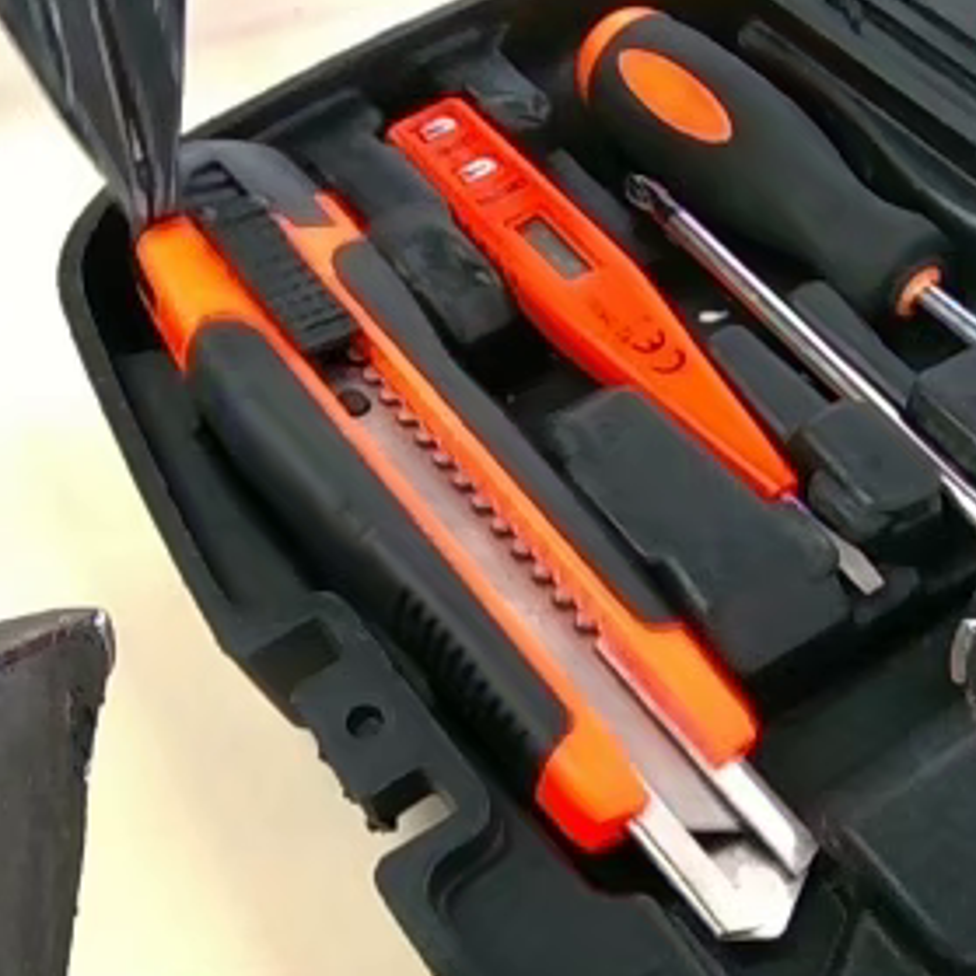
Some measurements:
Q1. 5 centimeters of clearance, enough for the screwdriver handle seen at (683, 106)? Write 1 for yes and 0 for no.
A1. 1

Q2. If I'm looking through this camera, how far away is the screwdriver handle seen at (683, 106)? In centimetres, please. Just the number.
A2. 24

